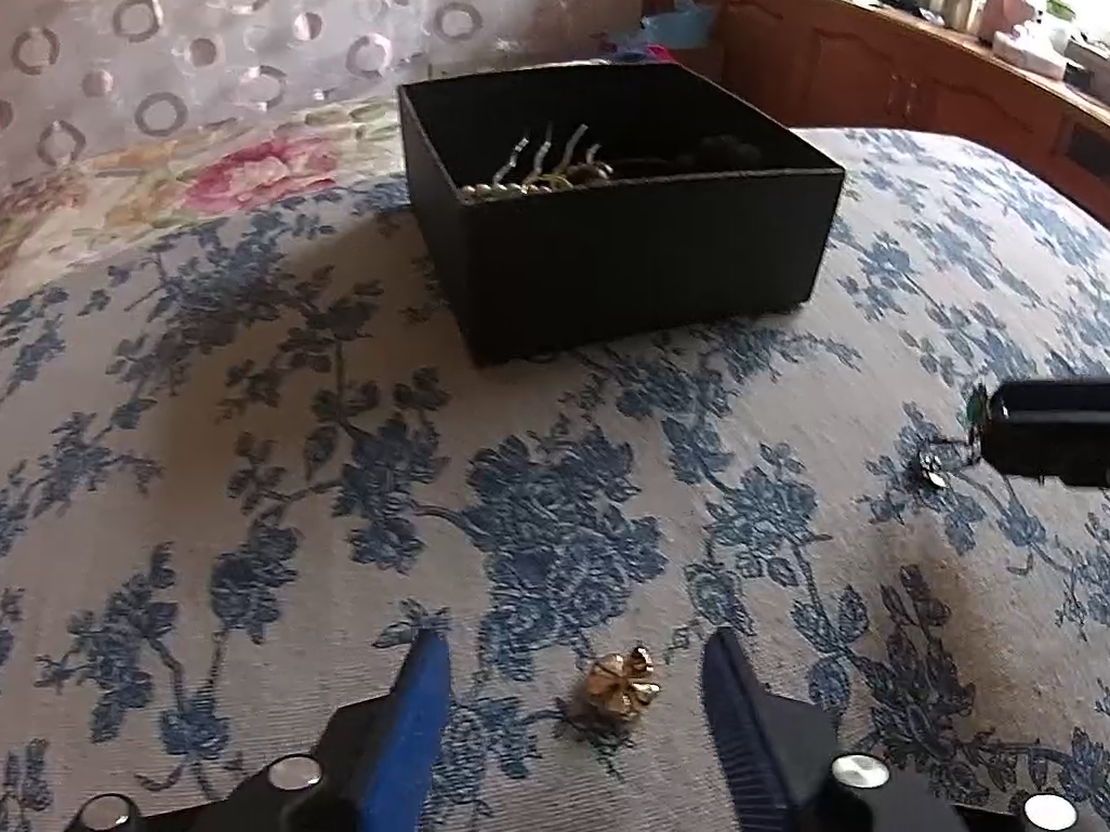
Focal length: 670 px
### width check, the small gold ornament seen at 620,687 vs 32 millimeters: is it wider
No.

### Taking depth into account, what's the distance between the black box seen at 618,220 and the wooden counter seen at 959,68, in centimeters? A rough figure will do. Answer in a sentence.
The black box seen at 618,220 and the wooden counter seen at 959,68 sit about 142 centimeters from each other.

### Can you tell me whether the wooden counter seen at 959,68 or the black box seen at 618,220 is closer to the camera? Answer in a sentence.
Comparing the wooden counter seen at 959,68 and the black box seen at 618,220, the smaller distance from the camera belongs to the black box.

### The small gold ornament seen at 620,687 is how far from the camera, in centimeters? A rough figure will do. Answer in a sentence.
Along the camera's viewing axis, the small gold ornament seen at 620,687 is 13 centimeters out.

